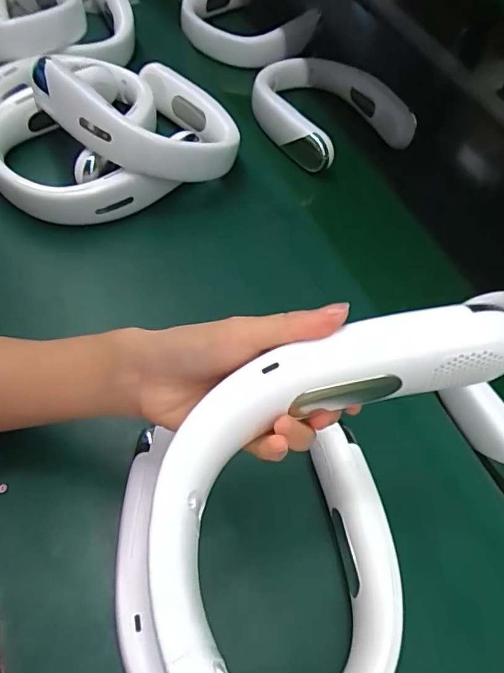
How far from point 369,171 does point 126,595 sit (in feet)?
1.98

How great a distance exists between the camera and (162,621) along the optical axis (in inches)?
7.52

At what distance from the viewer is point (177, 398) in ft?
0.87

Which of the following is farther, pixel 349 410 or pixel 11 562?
pixel 11 562

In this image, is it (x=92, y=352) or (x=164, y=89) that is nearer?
(x=92, y=352)

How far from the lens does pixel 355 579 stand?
0.34 m

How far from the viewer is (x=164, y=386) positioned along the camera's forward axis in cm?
26.6

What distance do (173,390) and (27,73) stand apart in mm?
506

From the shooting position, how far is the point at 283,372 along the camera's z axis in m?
0.24

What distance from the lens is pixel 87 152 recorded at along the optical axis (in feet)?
1.67

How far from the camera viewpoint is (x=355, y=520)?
34.9cm

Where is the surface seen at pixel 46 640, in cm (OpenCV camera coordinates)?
(-13.3, 19.7, 32.1)

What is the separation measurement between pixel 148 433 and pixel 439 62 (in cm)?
96.0

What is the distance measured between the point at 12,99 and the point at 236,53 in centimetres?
35.6

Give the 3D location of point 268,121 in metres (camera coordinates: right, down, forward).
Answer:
(0.021, -0.277, 0.641)

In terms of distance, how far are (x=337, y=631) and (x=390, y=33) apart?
1.02 m

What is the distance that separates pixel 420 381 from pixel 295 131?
457 mm

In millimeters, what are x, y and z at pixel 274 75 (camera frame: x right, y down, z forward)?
(31, -370, 706)

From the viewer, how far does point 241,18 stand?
0.87 metres

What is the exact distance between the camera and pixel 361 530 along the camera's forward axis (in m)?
0.35

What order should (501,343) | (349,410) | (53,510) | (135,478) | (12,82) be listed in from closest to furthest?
(501,343) < (349,410) < (135,478) < (53,510) < (12,82)

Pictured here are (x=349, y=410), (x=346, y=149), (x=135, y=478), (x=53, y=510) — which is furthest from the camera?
(x=346, y=149)

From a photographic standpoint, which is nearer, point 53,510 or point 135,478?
point 135,478
